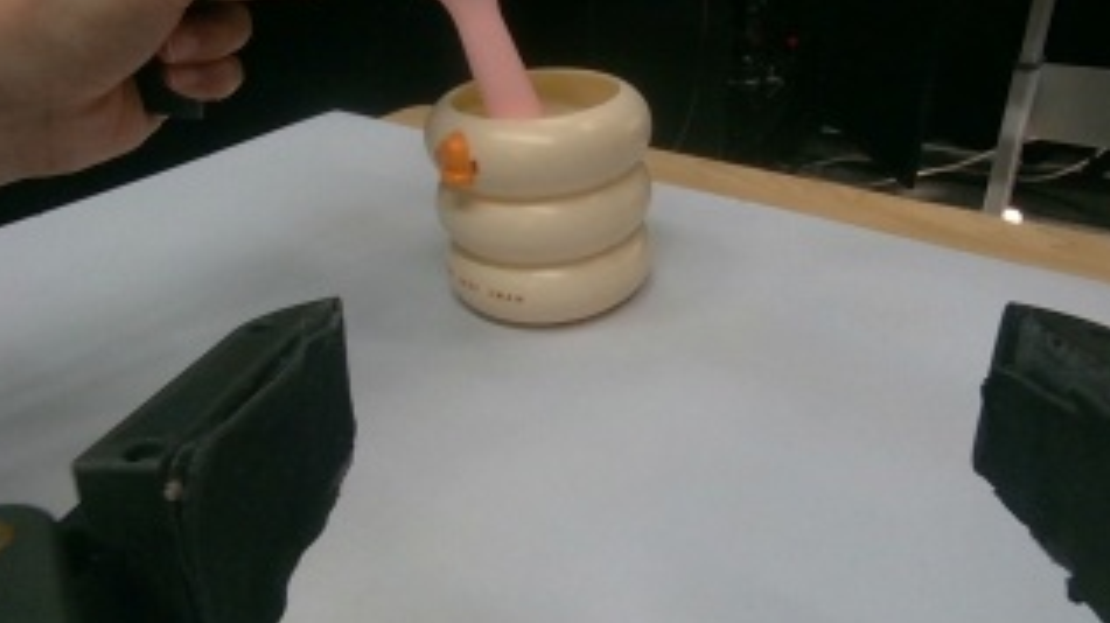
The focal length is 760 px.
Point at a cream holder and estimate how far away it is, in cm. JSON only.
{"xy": [544, 176], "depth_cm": 31.4}
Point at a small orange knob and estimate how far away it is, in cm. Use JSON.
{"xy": [449, 152], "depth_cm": 31.6}
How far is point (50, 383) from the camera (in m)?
0.342
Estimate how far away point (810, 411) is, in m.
0.297
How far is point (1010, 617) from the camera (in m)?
0.215
